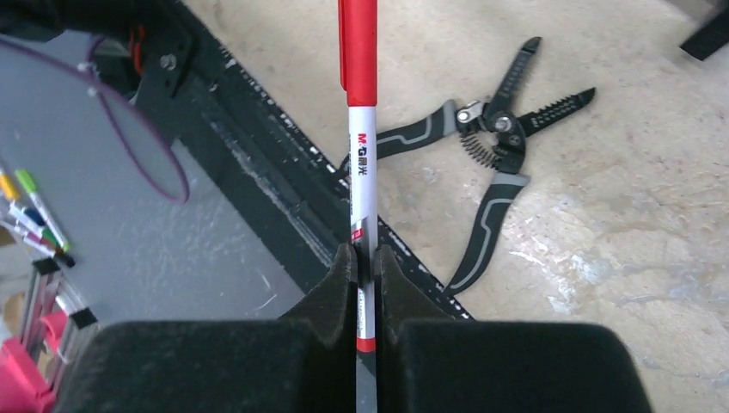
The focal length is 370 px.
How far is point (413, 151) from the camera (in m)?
0.262
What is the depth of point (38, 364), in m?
0.713
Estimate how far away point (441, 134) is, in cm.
23.8
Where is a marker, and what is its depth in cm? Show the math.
Position in the image: (26, 181)
Endpoints: (19, 169), (68, 249)
Span in pixels = √((68 − 19)² + (249 − 169)²) = 94 px
Real span ≈ 14.2 cm
Depth = focal length × real span / span in pixels = 370 × 14.2 / 94 = 55.9 cm
